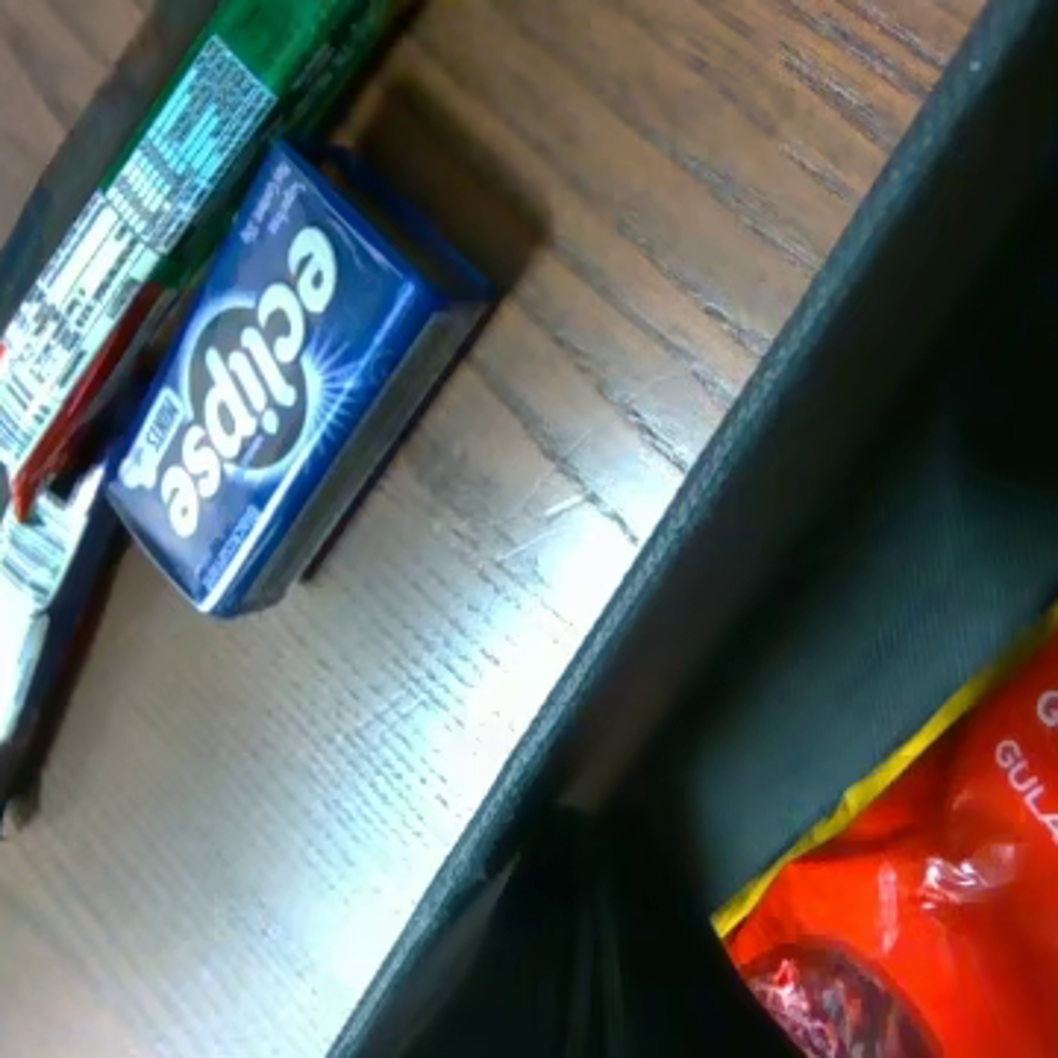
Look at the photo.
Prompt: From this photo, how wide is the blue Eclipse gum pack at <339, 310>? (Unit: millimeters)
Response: about 40 mm

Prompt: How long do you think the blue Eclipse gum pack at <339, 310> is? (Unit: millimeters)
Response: about 78 mm

